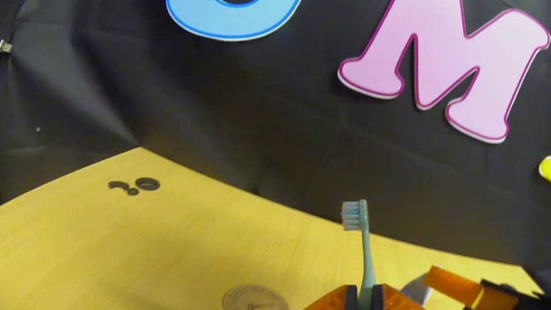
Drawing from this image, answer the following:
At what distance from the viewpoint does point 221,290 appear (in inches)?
14.13

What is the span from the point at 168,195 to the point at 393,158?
445mm

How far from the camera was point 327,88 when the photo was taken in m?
0.485

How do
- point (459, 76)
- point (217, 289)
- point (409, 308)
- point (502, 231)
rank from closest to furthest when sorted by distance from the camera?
point (409, 308) < point (217, 289) < point (459, 76) < point (502, 231)

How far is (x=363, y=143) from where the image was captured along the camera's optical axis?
508mm

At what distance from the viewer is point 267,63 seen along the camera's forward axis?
495mm

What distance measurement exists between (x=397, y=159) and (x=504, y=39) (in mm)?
337

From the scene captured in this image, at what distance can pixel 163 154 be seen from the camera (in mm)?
663

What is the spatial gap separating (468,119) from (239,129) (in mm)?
436

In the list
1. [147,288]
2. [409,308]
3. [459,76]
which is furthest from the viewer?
[459,76]

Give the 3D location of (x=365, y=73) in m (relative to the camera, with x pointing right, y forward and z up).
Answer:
(0.144, 0.455, 0.158)

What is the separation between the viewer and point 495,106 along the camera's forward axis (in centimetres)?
40.6

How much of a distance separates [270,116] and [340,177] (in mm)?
191

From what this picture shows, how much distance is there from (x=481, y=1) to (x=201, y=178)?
708 mm

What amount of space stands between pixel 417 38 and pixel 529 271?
0.730 m

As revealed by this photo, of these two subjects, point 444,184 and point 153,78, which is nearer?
point 444,184

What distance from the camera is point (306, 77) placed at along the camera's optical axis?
0.487 meters

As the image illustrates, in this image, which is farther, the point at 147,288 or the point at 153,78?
the point at 153,78

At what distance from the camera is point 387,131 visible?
1.594ft

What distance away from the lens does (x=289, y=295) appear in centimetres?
37.5

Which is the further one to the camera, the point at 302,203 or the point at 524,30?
the point at 302,203

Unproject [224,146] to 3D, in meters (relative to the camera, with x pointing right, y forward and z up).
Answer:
(-0.107, 0.599, 0.019)

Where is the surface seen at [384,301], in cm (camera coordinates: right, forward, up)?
(4.4, 10.9, -7.6)
